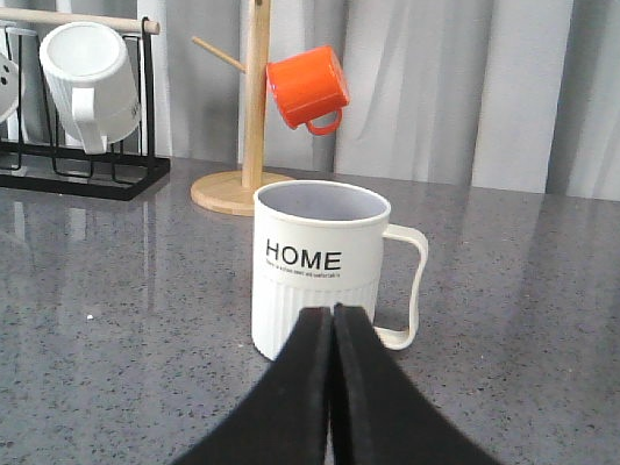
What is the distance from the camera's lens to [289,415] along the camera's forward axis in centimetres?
7.5

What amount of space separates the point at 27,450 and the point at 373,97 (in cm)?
56.9

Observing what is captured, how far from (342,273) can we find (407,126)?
0.462 metres

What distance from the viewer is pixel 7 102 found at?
618 millimetres

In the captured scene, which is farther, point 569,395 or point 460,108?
point 460,108

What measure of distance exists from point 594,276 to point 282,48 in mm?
448

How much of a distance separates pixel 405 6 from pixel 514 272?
1.176 feet

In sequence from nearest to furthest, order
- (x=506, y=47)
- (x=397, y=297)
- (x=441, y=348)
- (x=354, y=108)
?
(x=441, y=348) < (x=397, y=297) < (x=506, y=47) < (x=354, y=108)

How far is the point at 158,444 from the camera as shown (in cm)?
28.4

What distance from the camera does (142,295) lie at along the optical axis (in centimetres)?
42.2

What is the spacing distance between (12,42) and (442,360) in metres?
0.608

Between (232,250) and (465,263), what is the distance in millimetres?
211

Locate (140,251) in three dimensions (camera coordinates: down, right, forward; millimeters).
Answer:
(16, -144, 494)

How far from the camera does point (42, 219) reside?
0.550 meters

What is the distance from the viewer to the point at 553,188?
766 mm

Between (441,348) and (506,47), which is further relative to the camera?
(506,47)

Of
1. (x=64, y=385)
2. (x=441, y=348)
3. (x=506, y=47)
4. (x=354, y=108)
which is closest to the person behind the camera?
(x=64, y=385)

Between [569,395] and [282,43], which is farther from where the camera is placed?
[282,43]

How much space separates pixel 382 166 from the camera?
766 mm

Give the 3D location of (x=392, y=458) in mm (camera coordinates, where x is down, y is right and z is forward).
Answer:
(25, 9, 65)

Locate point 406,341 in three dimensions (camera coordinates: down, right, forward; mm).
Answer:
(67, 59, 354)

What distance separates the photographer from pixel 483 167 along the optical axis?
2.473 feet

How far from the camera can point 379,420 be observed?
0.074 m
